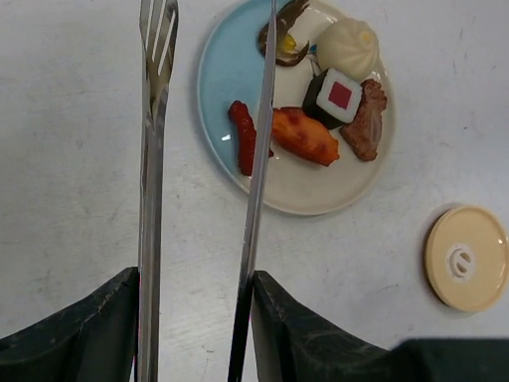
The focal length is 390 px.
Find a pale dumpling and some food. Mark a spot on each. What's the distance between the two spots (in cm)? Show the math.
Pale dumpling: pixel (348, 49), depth: about 34.6 cm
Food: pixel (299, 133), depth: about 34.1 cm
Gap across the image: about 9.0 cm
Depth gap = 34.6 - 34.1 = 0.5 cm
Straight-line distance = sqrt(gap across the image^2 + depth gap^2) = sqrt(9.0^2 + 0.5^2) = 9.0 cm
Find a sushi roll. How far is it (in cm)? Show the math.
Location: (332, 96)
Opposite edges: (309, 85), (356, 113)
Span in pixels = sqrt((356 - 309)^2 + (113 - 85)^2) = 55 px
Physical span: about 5.0 cm
Depth = focal length * physical span / span in pixels = 390 * 5.0 / 55 = 35.5 cm
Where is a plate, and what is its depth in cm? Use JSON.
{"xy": [303, 188], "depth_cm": 36.4}
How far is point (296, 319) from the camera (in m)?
0.093
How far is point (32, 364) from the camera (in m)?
0.061
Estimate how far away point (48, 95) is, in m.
0.306
